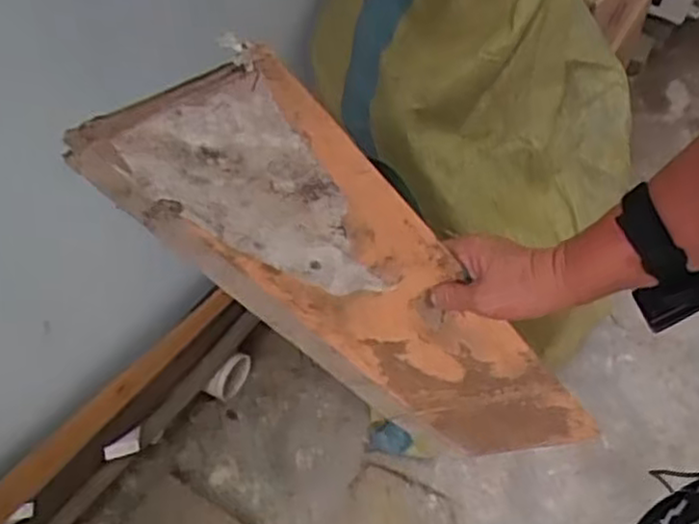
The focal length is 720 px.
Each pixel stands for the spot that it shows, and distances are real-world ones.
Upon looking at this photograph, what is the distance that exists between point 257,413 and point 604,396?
676 millimetres

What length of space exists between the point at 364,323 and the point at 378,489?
70.7cm

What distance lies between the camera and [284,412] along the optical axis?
134.5 centimetres

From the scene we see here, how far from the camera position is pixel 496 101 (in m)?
0.857

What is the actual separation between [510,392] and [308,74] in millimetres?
690

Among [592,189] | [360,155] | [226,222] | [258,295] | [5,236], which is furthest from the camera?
[592,189]

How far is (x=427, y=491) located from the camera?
1.227 meters

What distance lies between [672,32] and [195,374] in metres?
1.726

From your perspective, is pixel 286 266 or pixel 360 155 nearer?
pixel 360 155

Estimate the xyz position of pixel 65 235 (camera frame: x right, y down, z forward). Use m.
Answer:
(-0.321, -0.032, 0.872)

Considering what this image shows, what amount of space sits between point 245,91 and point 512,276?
0.220 meters

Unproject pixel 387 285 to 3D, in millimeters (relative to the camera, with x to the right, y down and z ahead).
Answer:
(31, 18, 564)

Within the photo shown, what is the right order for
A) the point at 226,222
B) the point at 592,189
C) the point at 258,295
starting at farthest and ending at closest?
the point at 592,189 → the point at 258,295 → the point at 226,222

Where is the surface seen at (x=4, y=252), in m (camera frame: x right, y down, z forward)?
(-0.374, -0.011, 0.843)

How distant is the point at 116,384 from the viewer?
3.608 ft

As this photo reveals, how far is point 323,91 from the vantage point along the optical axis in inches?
47.22

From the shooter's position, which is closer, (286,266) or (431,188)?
(286,266)

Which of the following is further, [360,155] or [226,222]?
[226,222]

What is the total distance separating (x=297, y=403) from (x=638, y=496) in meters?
0.626

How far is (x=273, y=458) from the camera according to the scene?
1284mm

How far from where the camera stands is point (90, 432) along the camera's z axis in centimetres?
111.6

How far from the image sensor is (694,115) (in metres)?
1.907

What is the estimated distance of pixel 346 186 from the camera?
1.576 ft
